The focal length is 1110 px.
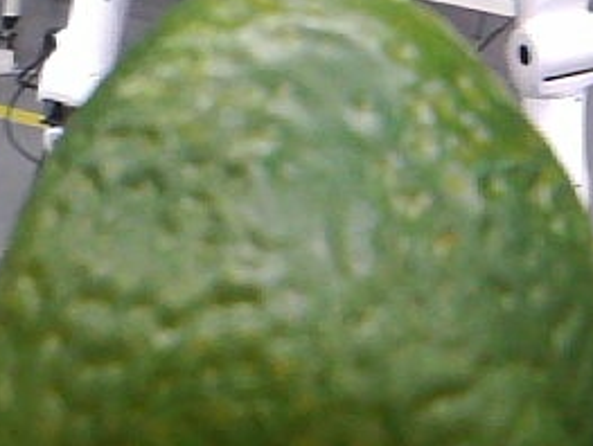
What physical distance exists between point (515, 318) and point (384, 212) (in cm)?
1.3

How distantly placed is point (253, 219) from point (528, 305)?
2.3 cm

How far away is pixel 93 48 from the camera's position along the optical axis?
1399 millimetres

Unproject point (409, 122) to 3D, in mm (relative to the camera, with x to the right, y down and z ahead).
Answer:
(9, -8, 91)

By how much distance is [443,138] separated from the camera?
3.59 inches

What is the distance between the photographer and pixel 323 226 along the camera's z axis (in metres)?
0.084

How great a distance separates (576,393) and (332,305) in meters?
0.024

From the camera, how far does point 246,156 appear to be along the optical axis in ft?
0.286

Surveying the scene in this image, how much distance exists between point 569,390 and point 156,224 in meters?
0.035

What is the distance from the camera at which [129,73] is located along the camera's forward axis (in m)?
0.096

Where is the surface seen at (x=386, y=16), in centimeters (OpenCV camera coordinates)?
(0.8, -1.8, 9.7)

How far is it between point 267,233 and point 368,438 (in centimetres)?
1.7

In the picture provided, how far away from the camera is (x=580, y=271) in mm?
95

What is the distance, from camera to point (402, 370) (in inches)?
3.23

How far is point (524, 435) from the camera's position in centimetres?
8.6

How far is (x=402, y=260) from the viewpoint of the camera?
84 mm

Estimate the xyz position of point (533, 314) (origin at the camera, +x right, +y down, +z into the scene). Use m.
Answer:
(0.019, 0.007, 0.089)
